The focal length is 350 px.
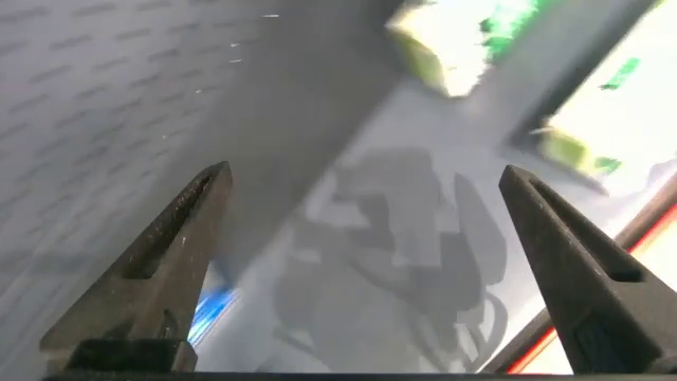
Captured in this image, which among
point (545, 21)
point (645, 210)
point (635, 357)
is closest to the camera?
point (635, 357)

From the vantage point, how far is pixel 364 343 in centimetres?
21.1

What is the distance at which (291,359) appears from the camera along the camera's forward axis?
0.753 feet

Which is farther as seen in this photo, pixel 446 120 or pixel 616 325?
pixel 446 120

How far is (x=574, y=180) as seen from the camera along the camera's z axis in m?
0.18

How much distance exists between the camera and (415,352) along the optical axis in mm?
198

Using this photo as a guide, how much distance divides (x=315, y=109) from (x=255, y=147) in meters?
0.06

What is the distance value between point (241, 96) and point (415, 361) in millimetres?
242

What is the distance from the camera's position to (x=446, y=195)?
211 millimetres

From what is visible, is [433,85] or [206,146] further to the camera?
[206,146]

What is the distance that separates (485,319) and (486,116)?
118 millimetres

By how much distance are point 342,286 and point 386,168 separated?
0.272 feet

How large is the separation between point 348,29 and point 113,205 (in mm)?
257

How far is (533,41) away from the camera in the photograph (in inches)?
8.13

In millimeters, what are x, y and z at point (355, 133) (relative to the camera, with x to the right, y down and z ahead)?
(13, -43, 246)

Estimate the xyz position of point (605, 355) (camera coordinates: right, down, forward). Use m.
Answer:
(0.058, 0.035, 0.074)

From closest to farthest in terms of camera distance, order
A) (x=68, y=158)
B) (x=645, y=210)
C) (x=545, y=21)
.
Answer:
(x=645, y=210), (x=545, y=21), (x=68, y=158)

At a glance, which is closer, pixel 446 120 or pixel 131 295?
pixel 131 295

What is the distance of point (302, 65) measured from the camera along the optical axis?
277 mm

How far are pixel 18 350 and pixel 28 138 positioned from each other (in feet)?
0.81

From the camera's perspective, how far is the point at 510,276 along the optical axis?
0.613ft

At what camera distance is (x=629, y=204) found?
0.560 ft

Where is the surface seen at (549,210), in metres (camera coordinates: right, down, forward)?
(0.061, 0.004, 0.098)
